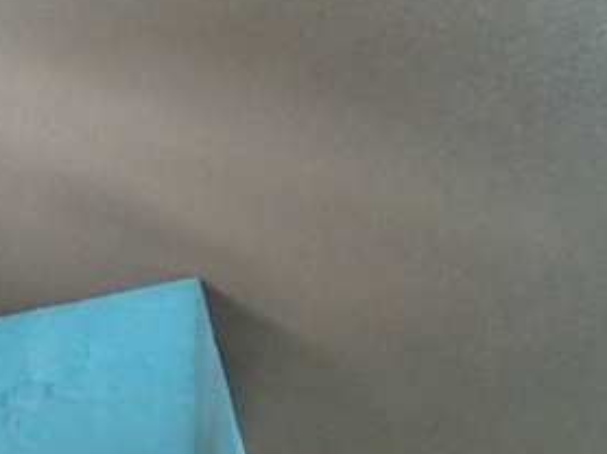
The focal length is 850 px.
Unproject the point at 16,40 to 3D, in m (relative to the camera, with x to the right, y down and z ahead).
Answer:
(-0.052, -0.034, 0.148)

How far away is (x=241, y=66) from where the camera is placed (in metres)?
0.155

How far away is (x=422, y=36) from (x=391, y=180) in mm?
27

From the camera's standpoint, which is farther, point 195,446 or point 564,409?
point 564,409

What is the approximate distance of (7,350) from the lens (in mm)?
158

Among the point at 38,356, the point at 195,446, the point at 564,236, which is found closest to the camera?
the point at 195,446

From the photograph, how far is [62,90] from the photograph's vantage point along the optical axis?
0.153m

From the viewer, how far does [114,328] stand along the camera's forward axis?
15.8 cm

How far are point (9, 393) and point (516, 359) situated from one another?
104 mm

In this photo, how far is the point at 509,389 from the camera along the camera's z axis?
188 millimetres

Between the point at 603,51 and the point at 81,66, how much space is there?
0.093m

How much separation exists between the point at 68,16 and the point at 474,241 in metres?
0.089

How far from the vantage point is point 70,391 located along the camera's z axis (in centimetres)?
14.2

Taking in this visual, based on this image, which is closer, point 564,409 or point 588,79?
point 588,79

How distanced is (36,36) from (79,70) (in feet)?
0.033

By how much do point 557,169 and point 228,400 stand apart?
0.079m

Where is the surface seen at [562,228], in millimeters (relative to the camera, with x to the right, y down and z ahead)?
(49, 0, 173)

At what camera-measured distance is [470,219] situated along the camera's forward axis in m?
0.171

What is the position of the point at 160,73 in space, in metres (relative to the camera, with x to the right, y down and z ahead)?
(-0.026, -0.028, 0.154)

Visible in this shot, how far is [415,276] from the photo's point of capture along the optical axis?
17.5 cm

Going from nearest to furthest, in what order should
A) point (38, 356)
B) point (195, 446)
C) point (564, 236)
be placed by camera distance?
point (195, 446) < point (38, 356) < point (564, 236)

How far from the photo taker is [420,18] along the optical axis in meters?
0.154
